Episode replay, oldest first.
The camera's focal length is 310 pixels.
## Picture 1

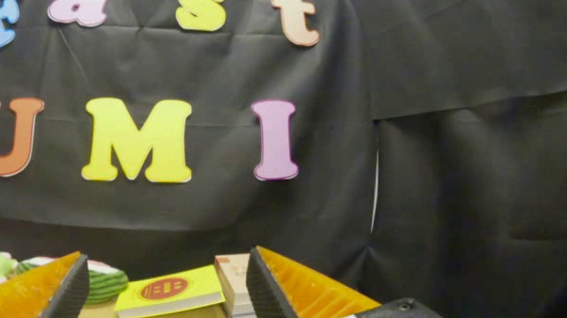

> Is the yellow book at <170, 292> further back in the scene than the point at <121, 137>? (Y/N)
N
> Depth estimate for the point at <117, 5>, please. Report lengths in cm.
94.0 cm
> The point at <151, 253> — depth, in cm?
90.6 cm
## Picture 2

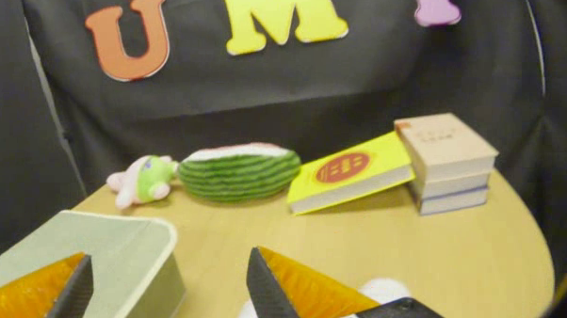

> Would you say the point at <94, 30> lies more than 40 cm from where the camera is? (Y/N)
Y
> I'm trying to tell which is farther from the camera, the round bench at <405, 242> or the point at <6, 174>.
The point at <6, 174>
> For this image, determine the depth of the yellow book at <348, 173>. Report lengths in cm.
66.7 cm
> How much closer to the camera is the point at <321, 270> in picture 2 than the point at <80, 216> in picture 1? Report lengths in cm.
32.9 cm
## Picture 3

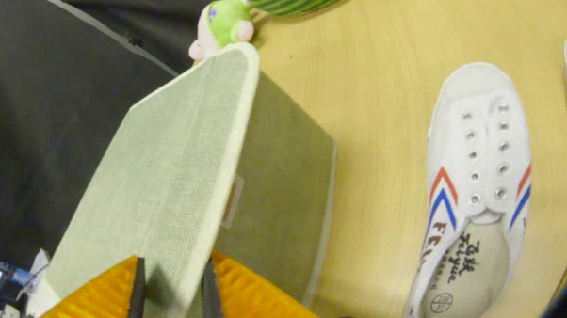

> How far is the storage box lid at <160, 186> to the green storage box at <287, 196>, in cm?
9.9 cm
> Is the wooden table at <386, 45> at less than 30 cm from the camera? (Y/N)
N
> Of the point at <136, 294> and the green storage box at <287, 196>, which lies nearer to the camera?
The point at <136, 294>
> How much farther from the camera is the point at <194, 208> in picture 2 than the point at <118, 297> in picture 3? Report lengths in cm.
65.0 cm
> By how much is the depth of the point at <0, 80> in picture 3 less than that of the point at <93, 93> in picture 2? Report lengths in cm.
26.4 cm
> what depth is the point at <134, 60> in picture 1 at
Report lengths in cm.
94.8 cm
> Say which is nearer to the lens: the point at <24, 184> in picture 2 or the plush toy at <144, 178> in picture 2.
The plush toy at <144, 178> in picture 2
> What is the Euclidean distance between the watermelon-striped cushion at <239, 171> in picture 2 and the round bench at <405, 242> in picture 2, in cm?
39.3 cm
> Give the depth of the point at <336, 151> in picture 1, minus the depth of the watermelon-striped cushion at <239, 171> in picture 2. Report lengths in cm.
52.7 cm
